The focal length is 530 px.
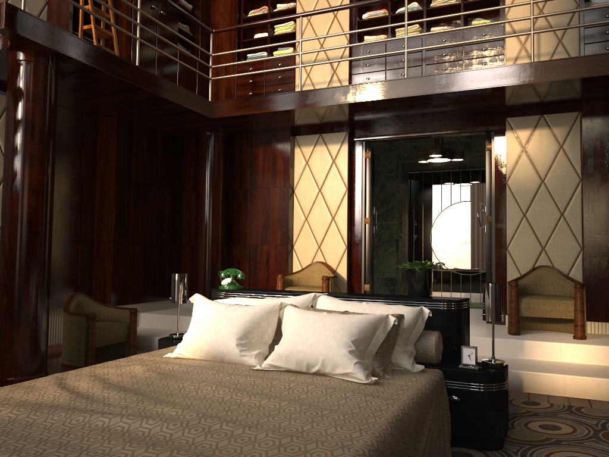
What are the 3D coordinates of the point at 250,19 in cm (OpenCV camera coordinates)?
(-63, -242, 611)

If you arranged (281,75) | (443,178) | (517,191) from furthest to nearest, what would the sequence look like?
1. (443,178)
2. (281,75)
3. (517,191)

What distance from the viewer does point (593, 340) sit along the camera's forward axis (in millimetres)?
3932

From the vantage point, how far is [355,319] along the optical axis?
7.32 ft

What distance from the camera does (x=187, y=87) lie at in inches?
228

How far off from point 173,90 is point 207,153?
961mm

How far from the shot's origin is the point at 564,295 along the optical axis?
431 cm

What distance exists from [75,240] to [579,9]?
4.62m

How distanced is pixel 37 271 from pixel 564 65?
13.1ft

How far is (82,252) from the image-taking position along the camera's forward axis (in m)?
4.97

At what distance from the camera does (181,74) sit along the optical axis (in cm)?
570

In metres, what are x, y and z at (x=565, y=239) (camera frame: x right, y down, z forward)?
(2.23, 0.09, 4.50)

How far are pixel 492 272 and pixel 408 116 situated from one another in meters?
1.65

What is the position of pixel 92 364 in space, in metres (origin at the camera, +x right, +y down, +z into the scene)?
(-1.60, 1.03, 3.99)

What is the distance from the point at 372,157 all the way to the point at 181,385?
13.1 feet

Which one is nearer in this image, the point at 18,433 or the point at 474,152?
the point at 18,433

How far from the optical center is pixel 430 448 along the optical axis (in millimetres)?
2034

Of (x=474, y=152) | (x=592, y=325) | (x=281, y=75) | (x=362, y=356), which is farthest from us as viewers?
(x=474, y=152)

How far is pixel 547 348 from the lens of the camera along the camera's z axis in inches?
151

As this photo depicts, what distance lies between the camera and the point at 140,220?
5.37m

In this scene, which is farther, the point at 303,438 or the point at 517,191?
the point at 517,191

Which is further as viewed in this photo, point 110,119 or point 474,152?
point 474,152

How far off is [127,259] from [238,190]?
4.45ft
